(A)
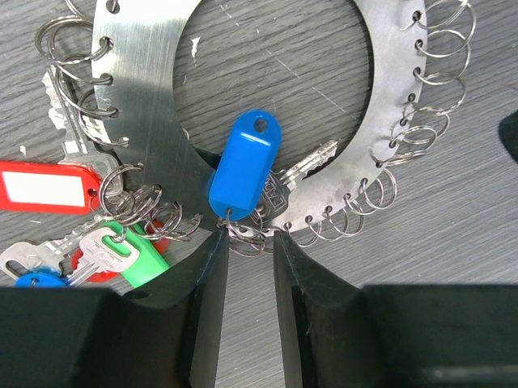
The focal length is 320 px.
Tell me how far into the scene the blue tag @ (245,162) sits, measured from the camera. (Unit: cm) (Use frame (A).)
It's about 13.3 cm away.
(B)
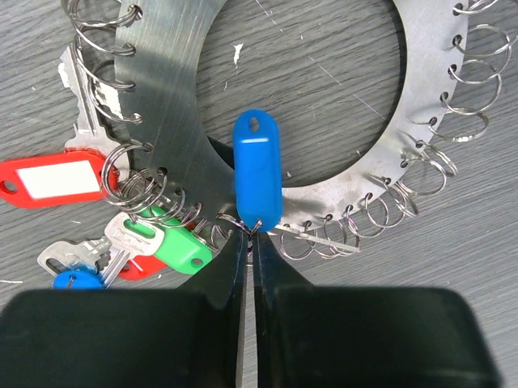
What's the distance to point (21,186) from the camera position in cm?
13.0 cm from the camera.
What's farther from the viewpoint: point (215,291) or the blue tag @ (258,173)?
That would be the blue tag @ (258,173).
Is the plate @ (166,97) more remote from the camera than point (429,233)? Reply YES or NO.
NO
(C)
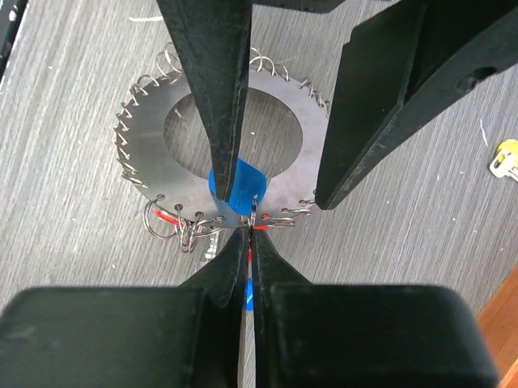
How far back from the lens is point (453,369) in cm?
Looks like 3.0 cm.
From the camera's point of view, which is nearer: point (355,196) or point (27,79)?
Point (27,79).
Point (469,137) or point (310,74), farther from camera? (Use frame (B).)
Looks like point (469,137).
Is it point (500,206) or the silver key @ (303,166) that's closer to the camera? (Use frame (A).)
Going with the silver key @ (303,166).
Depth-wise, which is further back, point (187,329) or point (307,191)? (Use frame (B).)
Point (307,191).
